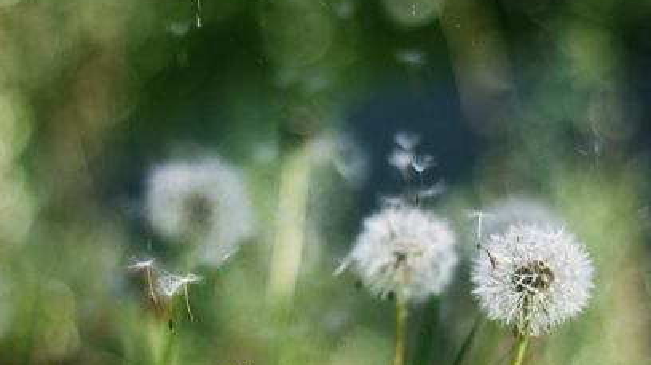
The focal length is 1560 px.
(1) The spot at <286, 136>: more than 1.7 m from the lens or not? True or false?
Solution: false
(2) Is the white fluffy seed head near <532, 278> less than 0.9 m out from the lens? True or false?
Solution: true
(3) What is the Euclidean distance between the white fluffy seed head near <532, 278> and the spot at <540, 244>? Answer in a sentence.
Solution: The spot at <540, 244> lies at a distance from the white fluffy seed head near <532, 278> of about 0.011 m.
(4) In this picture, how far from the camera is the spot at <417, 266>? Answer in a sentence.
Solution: Along the camera's viewing axis, the spot at <417, 266> is 0.538 m out.
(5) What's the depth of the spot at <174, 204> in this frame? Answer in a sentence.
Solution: The camera depth at the spot at <174, 204> is 0.695 m.
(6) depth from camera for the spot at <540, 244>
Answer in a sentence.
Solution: As far as I can tell, the spot at <540, 244> is 0.481 m from the camera.
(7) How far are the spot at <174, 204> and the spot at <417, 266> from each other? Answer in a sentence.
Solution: Measured point to point, the spot at <174, 204> and the spot at <417, 266> are 0.187 m apart.
